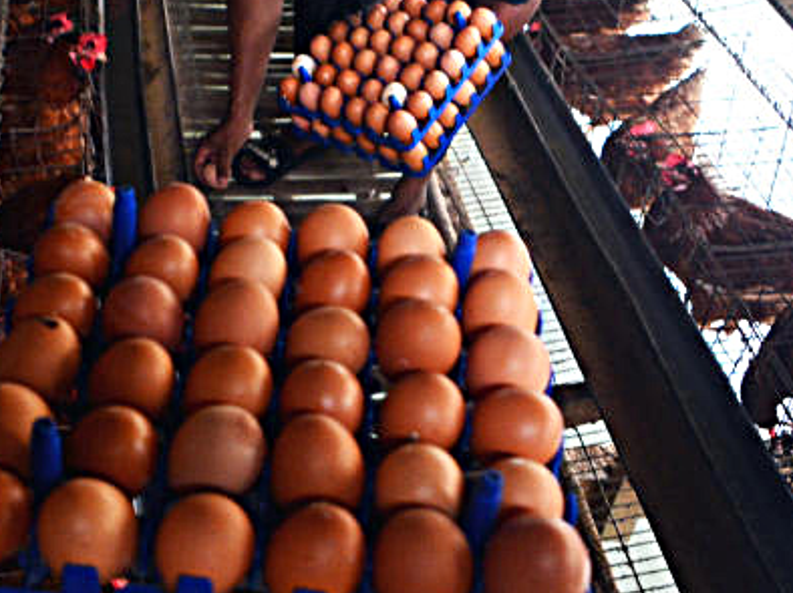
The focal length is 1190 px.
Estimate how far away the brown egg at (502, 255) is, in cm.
69.3
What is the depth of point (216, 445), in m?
0.58
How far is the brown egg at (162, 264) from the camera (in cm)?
67.1
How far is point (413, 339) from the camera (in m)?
0.64
